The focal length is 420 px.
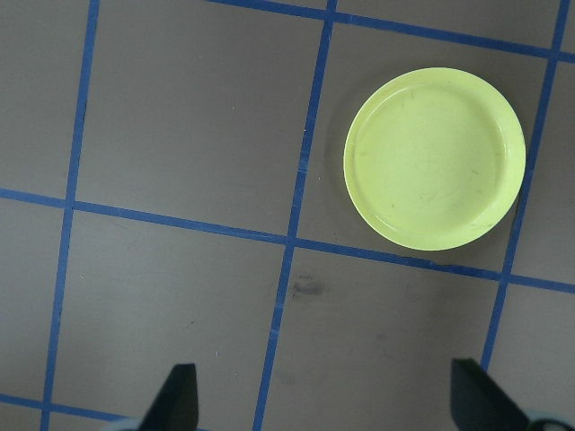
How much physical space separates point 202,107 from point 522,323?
41.7 cm

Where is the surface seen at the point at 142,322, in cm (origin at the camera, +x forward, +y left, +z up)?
(46.1, 16.5, -12.0)

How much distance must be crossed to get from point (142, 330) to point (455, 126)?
0.402 m

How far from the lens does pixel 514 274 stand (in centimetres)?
44.8

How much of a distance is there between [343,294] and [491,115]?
242 millimetres

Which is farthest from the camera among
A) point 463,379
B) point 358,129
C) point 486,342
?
point 486,342

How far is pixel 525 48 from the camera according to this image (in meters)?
0.422

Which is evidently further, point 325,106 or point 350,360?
point 350,360

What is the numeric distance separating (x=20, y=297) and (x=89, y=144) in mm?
190

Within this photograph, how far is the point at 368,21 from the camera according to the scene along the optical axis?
0.421 metres

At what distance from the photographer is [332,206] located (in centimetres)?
44.3

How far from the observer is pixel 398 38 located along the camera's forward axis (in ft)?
1.386

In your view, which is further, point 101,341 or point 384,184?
point 101,341

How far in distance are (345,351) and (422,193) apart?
0.631 ft

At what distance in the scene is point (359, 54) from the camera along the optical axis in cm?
42.5

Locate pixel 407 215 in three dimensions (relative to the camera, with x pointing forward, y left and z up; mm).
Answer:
(438, -123, 0)

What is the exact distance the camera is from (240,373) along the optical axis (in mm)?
466

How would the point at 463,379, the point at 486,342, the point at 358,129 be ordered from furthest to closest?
the point at 486,342 → the point at 358,129 → the point at 463,379

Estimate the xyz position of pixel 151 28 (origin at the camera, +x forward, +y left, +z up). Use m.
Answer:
(0.425, 0.143, 0.191)

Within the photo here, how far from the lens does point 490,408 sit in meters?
0.115

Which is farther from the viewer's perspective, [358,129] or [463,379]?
[358,129]

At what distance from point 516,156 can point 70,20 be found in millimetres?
477

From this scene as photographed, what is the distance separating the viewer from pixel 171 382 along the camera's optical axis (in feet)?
0.423
